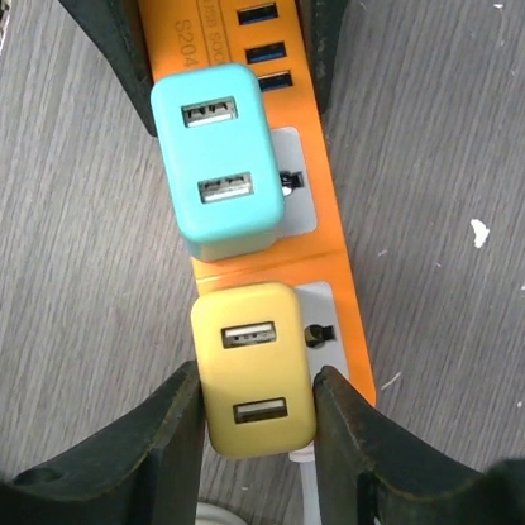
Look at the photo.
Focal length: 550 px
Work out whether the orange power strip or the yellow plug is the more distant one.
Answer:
The orange power strip.
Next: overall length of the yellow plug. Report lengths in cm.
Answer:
4.1 cm.
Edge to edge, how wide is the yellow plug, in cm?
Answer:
2.5 cm.
